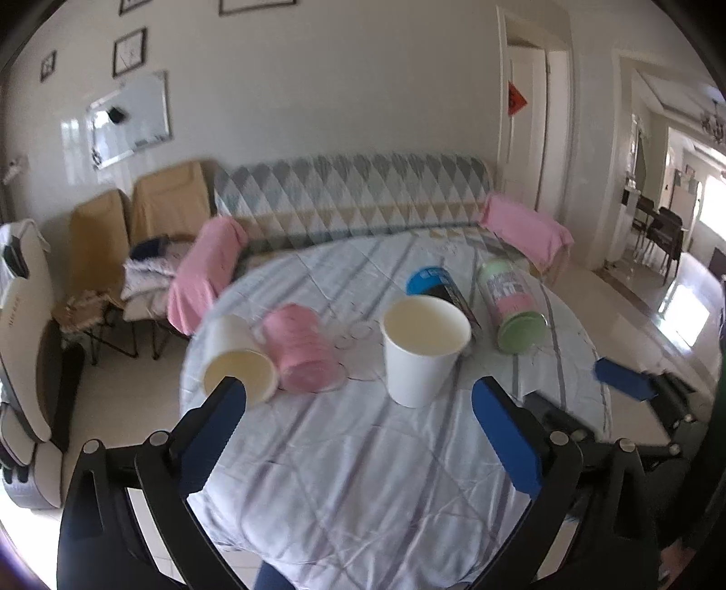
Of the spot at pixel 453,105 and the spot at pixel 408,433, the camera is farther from the spot at pixel 453,105.
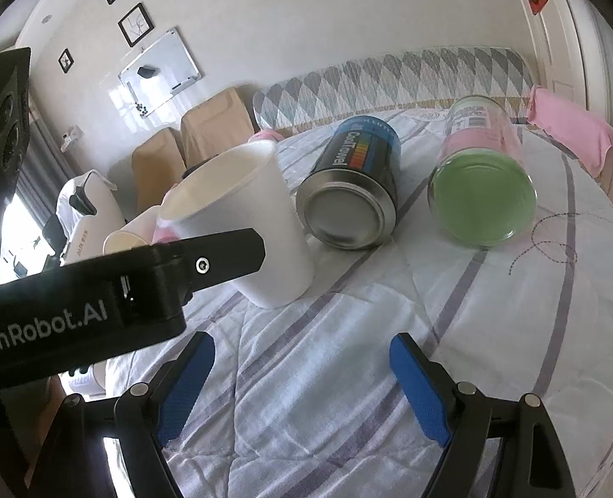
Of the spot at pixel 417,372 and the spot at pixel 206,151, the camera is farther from the spot at pixel 206,151.
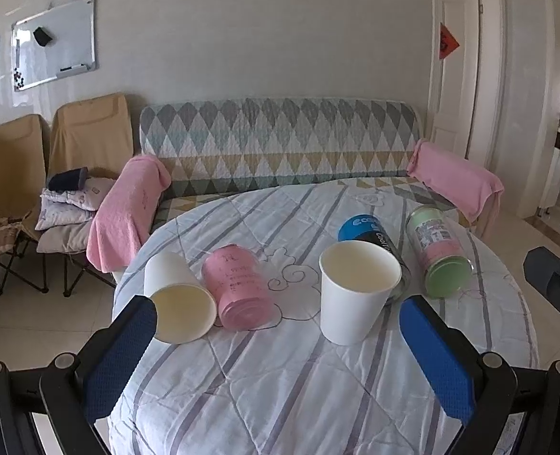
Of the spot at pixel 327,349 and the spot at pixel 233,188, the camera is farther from the spot at pixel 233,188.
